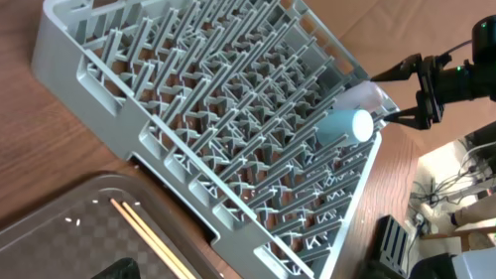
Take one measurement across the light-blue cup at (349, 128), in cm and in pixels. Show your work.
Actual size ≈ 9.6 cm
Endpoints: (318, 128), (373, 128)
Size in the image = 373 - 318 = 55 px
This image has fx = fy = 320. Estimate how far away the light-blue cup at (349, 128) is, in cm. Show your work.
Distance = focal length · actual size / size in the image = 320 · 9.6 / 55 = 55.9 cm
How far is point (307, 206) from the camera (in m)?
0.543
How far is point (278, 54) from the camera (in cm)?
67.0
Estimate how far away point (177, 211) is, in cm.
41.5
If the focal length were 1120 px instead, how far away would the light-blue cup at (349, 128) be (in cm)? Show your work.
Distance = focal length · actual size / size in the image = 1120 · 9.6 / 55 = 195.5 cm
